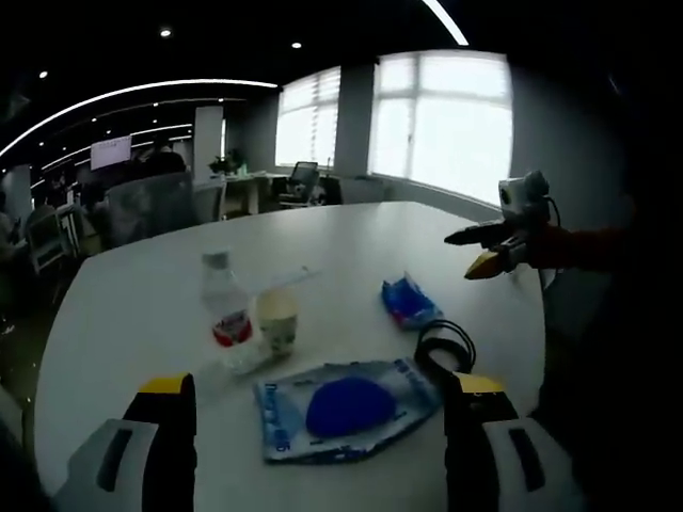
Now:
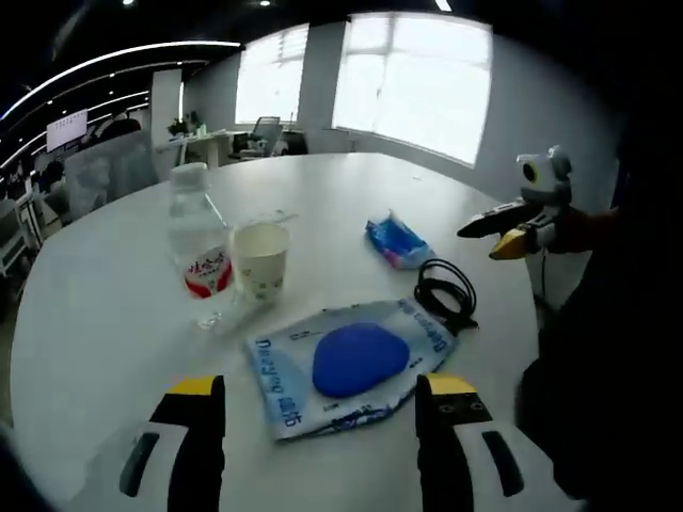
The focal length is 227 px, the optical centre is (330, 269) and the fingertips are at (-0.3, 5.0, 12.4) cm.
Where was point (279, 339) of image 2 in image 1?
[284, 384]
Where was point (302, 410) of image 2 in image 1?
[292, 441]
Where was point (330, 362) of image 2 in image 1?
[323, 407]
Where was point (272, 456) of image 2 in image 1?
[262, 471]
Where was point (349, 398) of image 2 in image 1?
[333, 438]
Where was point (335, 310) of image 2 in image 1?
[336, 365]
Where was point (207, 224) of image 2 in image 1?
[232, 290]
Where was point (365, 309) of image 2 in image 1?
[362, 366]
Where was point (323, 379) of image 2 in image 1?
[314, 420]
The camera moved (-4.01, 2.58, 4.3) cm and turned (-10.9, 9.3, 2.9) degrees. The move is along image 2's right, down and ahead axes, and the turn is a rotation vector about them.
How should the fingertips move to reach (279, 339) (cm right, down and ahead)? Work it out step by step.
In image 1: (284, 384)
Lens distortion: too large to triangulate
Estimated depth ~ 22.2 cm
Right of the camera ~ -5.3 cm
Down from the camera ~ 7.3 cm
From the fingertips = (right, down, depth) - fingertips = (-5.3, 7.3, 22.2) - (-0.3, 5.0, 12.4) = (-5.0, 2.3, 9.8) cm
Is that point where the fingertips would close? no
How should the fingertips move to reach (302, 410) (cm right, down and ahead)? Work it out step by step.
In image 1: (292, 441)
Lens distortion: too large to triangulate
Estimated depth ~ 16.7 cm
Right of the camera ~ -2.4 cm
Down from the camera ~ 12.2 cm
From the fingertips = (right, down, depth) - fingertips = (-2.4, 12.2, 16.7) - (-0.3, 5.0, 12.4) = (-2.1, 7.2, 4.3) cm
Is that point where the fingertips would close? no
